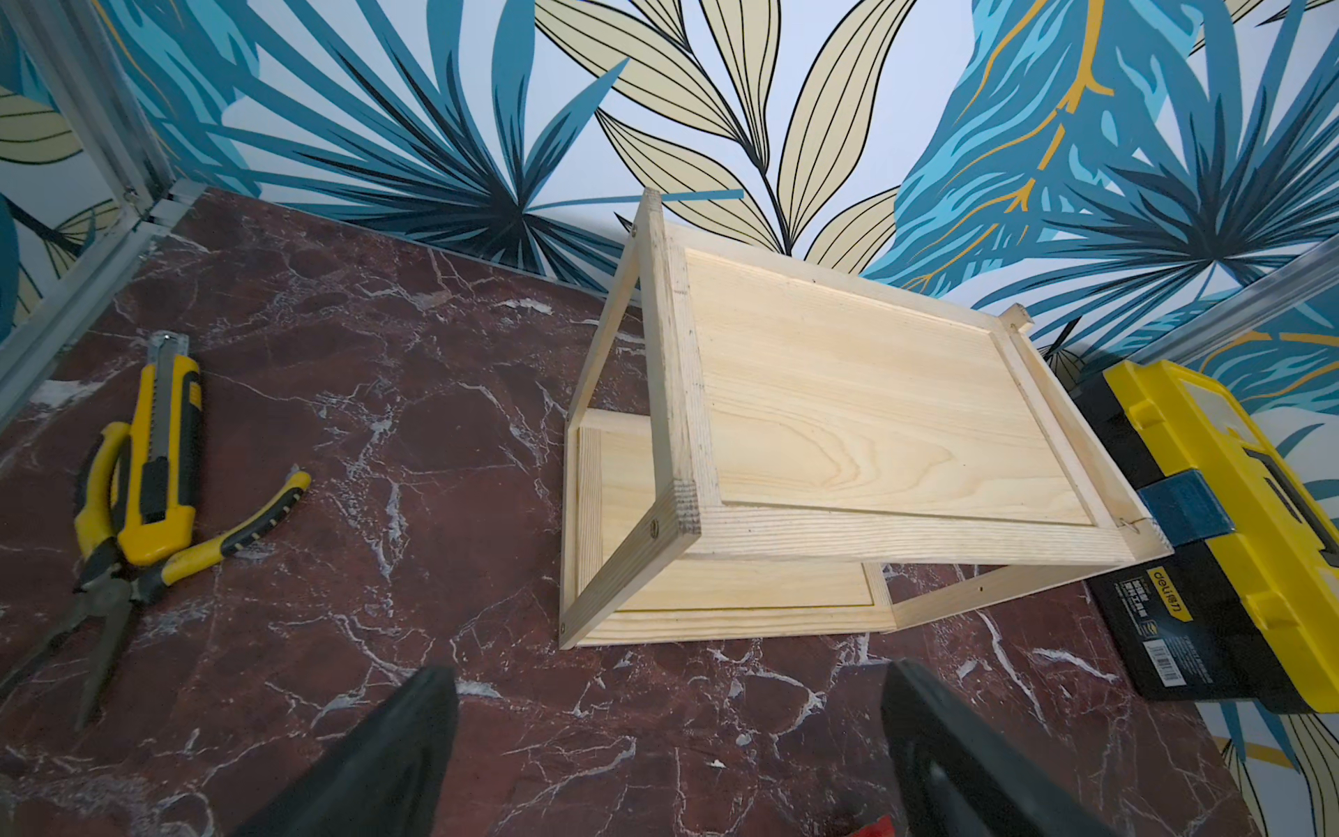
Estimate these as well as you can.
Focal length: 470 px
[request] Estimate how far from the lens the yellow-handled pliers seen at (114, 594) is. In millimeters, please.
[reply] 259 mm
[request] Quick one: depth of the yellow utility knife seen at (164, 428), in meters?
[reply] 0.300 m
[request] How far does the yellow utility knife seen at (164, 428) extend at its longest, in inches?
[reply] 6.2 in
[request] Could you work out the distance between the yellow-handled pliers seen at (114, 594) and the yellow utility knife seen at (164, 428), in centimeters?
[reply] 9.6 cm
